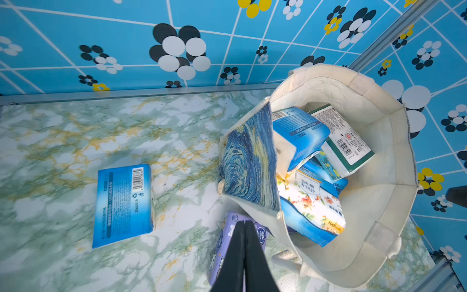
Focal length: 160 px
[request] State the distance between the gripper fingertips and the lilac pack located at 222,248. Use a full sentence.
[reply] The lilac pack located at 222,248 is located 2.5cm from the end effector's fingertips.
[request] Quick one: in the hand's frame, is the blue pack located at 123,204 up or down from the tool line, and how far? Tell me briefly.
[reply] You'd move 16.6cm down.
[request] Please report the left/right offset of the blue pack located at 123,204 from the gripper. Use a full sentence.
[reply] The side offset from the fingertips to the blue pack located at 123,204 works out to 23.0cm to the left.
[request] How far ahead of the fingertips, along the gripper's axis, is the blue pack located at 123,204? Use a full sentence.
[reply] Projected onto the approach axis, the distance from the fingertips to the blue pack located at 123,204 comes to 16.7cm.
